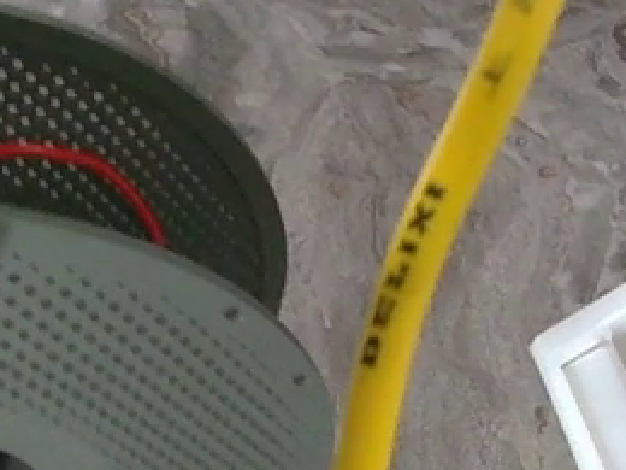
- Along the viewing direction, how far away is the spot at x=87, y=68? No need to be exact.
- 22 centimetres.
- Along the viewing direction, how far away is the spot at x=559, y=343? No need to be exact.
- 35 centimetres.
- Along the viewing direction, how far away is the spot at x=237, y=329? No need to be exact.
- 19 centimetres.
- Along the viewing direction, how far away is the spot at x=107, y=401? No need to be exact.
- 20 centimetres.
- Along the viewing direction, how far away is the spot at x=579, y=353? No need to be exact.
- 35 centimetres.
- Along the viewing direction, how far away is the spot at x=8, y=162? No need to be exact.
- 23 centimetres.
